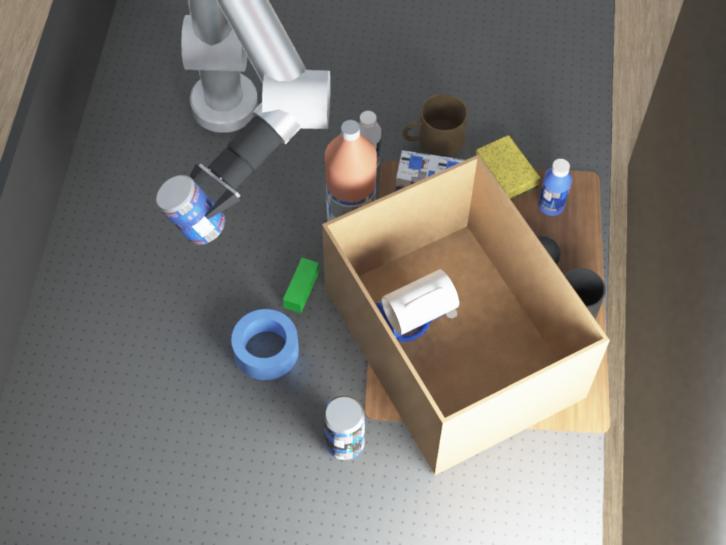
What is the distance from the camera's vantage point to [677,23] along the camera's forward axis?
8.552 ft

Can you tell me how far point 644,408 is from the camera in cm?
250.8

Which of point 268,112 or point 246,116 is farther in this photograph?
point 246,116

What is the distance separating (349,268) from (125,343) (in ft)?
1.491

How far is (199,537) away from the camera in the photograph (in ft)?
6.468

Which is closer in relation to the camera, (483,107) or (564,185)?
(564,185)

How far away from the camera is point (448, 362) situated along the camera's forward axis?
6.965 feet

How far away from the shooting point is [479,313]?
2171 millimetres

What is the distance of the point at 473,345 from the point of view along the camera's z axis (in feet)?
7.018

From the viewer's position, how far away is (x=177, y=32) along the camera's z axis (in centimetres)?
249.8

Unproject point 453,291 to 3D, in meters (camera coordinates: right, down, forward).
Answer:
(0.149, 0.032, 2.010)

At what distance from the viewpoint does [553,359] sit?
212.6cm

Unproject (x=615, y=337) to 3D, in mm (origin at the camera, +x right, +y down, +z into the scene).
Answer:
(590, 151, 2846)

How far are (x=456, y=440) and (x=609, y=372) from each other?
0.967 meters

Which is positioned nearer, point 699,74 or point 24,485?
point 24,485

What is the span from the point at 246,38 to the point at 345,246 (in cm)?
38.6

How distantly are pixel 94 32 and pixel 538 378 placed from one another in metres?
1.154
